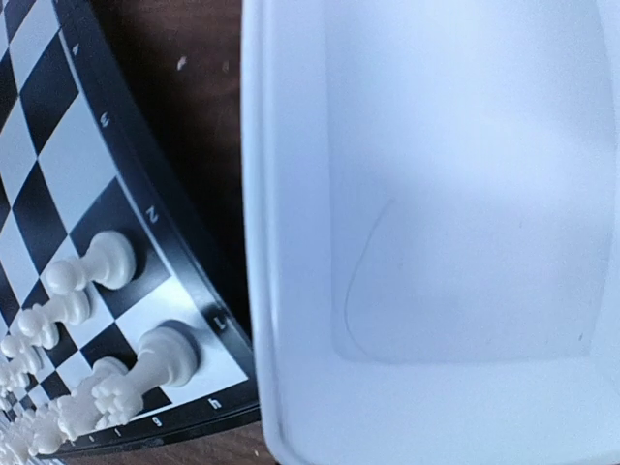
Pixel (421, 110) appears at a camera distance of 7 centimeters.
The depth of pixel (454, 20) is 6 centimeters.
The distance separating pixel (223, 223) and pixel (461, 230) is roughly 6 centimeters.
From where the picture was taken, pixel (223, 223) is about 9 centimeters away.
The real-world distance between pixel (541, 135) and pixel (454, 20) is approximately 3 centimeters.
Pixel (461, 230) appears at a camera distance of 7 centimeters.
